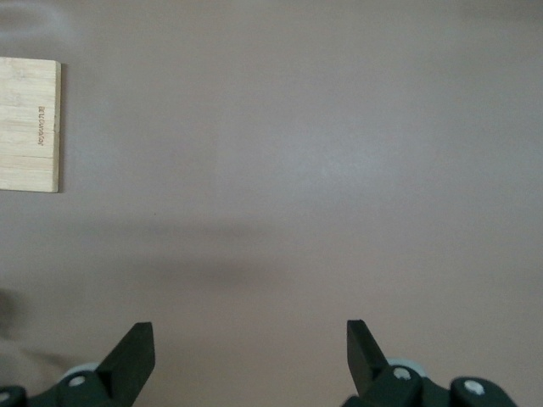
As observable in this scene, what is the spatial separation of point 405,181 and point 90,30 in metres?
0.643

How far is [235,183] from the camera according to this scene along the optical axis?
23.97 inches

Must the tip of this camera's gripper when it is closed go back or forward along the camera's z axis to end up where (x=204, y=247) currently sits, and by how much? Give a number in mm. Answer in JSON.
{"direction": "forward", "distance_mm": 452}

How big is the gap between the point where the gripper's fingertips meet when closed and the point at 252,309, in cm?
47.8

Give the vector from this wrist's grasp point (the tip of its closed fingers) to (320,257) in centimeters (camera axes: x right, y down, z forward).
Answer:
(9.8, 3.8, 45.0)

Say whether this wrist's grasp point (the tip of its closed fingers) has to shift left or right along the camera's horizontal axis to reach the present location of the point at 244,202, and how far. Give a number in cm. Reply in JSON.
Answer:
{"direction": "left", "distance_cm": 4.3}

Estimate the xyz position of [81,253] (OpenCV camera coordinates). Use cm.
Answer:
(-36.5, 9.3, 62.0)

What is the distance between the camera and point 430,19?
587 mm

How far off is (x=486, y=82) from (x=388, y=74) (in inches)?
7.09

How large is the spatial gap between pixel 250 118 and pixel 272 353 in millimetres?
445

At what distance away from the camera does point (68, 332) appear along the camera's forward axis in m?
0.628

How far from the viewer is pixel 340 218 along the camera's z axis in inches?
24.00

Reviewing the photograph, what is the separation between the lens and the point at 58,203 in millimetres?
615

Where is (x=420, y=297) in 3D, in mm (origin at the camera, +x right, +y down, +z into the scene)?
(277, 174, 616)

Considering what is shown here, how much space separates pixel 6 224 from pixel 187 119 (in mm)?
400

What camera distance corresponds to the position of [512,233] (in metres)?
0.606

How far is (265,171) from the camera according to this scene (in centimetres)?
60.7

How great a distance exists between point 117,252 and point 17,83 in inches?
13.91

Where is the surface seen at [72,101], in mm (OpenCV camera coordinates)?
(-373, -192, 604)

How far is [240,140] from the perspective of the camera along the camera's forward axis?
60.4 cm

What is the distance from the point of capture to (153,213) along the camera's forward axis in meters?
0.614

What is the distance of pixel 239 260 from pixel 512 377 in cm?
56.7
